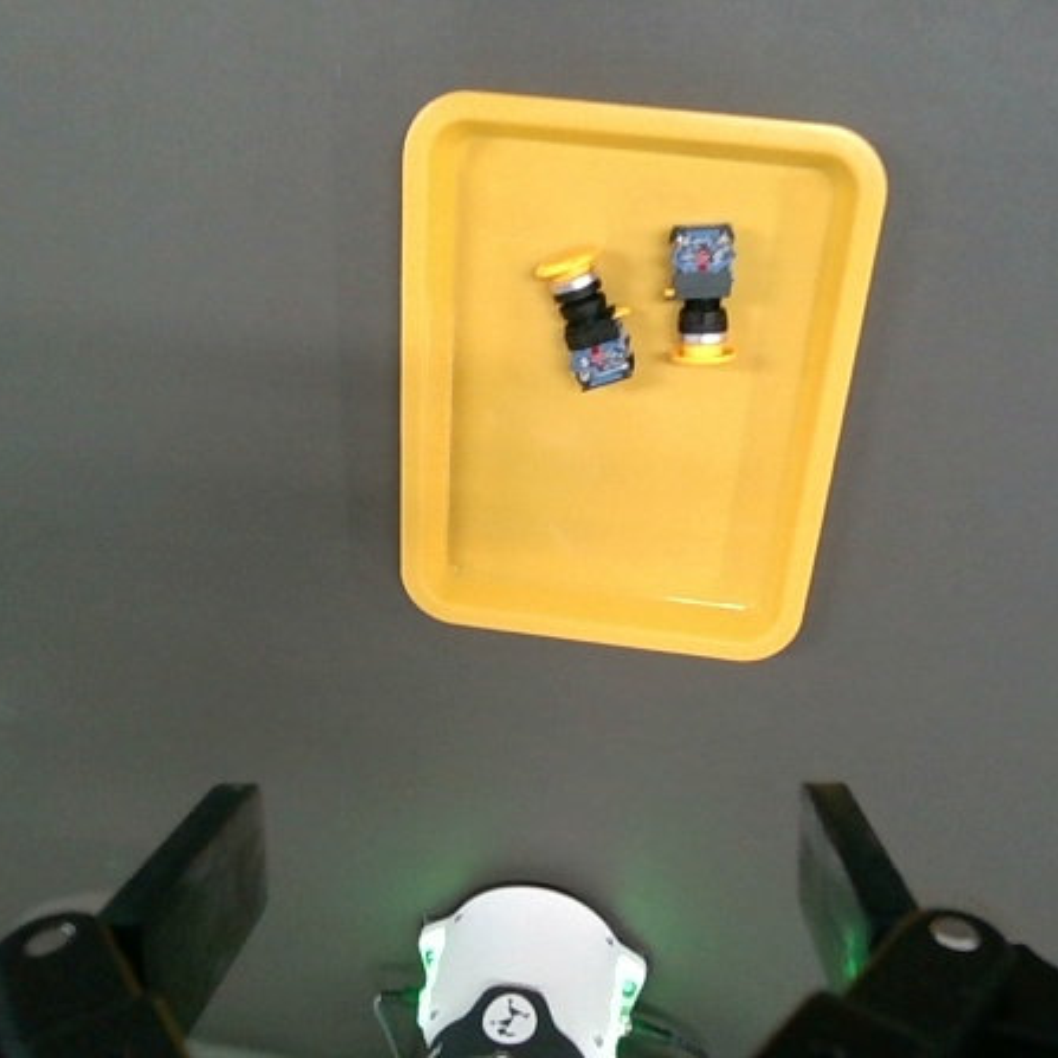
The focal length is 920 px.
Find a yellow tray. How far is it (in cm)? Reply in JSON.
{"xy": [644, 512], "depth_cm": 60.7}
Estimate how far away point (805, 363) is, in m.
0.56
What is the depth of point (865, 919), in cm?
11.4
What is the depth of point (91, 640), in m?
0.70
